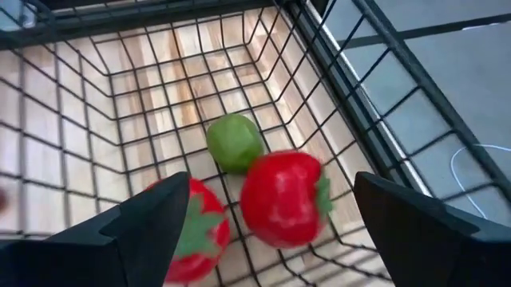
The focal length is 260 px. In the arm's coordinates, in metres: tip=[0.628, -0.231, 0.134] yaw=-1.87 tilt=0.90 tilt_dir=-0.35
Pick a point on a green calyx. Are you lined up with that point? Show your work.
Green calyx: pixel (323, 203)
Spot straight below the gripper: (265, 223)
Gap right in the image: about 0.040 m
Gap up in the image: about 0.014 m
Image right, in the arm's axes = (cos(yaw), sin(yaw)) = (cos(-1.87), sin(-1.87)) = (-0.295, -0.956)
Image up, in the arm's axes = (-sin(yaw), cos(yaw)) = (0.956, -0.295)
Move = gap right * image right + gap up * image up = 0.040 * (-0.295, -0.956) + 0.014 * (0.956, -0.295) = (0.002, -0.042) m
Goal = tip + move = (0.628, -0.231) + (0.002, -0.042) = (0.630, -0.273) m
Distance to move = sqrt(0.002^2 + (-0.042)^2) = 0.042 m
Lined up (within 0.02 m)? 0.042 >= 0.02, so no
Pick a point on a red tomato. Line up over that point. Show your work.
Red tomato: pixel (284, 202)
Spot straight below the gripper: (265, 223)
Gap right in the image: about 0.011 m
Gap up in the image: about 0.011 m
Image right, in the arm's axes = (cos(yaw), sin(yaw)) = (cos(-1.87), sin(-1.87)) = (-0.295, -0.956)
Image up, in the arm's axes = (-sin(yaw), cos(yaw)) = (0.956, -0.295)
Move = gap right * image right + gap up * image up = 0.011 * (-0.295, -0.956) + 0.011 * (0.956, -0.295) = (0.007, -0.014) m
Goal = tip + move = (0.628, -0.231) + (0.007, -0.014) = (0.635, -0.245) m
Distance to move = sqrt(0.007^2 + (-0.014)^2) = 0.016 m
Lined up to begin with (within 0.02 m)? 0.016 < 0.02, so yes
